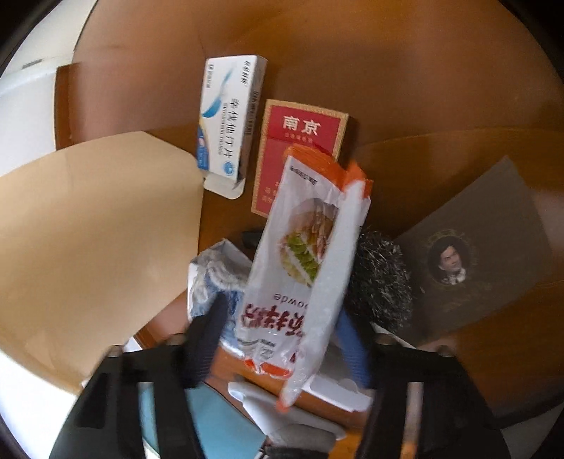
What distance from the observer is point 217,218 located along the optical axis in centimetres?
25.0

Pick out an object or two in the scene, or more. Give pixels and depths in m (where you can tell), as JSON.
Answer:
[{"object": "bin", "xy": [88, 254]}, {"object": "white-and-blue medicine box", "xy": [229, 120], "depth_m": 0.176}, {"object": "steel scourer", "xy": [381, 279]}, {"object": "grey-brown box", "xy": [476, 261]}, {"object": "red cigarette pack", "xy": [300, 141], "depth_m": 0.152}, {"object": "white-and-orange snack packet", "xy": [303, 268]}]

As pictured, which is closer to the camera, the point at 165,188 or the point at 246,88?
the point at 246,88

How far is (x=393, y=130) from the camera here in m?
0.130

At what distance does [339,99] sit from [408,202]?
97 mm

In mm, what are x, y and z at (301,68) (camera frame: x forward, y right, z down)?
(137, 18, -142)

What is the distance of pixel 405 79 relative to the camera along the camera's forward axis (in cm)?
10.5

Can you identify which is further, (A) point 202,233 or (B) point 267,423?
(B) point 267,423

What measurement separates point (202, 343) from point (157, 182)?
15.9cm

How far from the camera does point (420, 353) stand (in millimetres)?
64

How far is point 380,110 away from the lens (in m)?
0.127

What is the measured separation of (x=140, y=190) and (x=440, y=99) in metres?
0.251

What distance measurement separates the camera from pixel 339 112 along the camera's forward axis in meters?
0.129

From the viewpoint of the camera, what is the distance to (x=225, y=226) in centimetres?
25.0

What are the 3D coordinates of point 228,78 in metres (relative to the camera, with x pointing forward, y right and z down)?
(0.155, -0.047, -0.148)

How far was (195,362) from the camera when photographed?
0.068 meters

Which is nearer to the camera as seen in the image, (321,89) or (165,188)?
(321,89)

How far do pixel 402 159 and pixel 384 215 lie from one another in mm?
48
